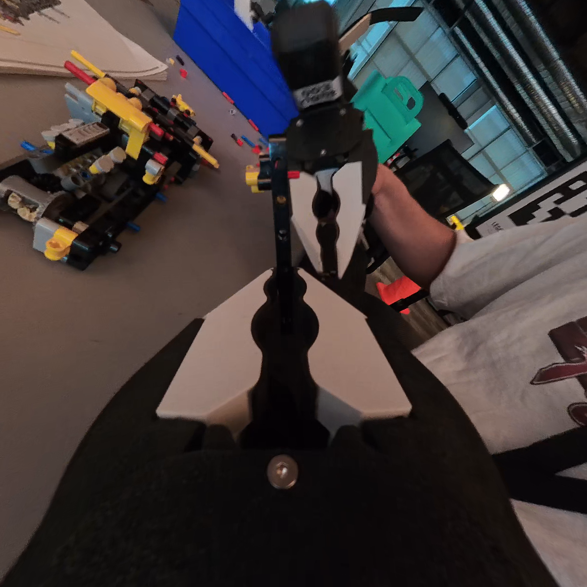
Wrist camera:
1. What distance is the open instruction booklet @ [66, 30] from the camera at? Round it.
around 26 centimetres
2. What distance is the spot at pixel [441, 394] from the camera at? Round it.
around 7 centimetres
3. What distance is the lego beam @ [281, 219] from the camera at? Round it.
around 13 centimetres
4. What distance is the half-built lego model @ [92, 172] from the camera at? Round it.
around 15 centimetres
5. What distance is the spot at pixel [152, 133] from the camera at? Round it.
around 18 centimetres
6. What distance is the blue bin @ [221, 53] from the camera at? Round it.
around 43 centimetres
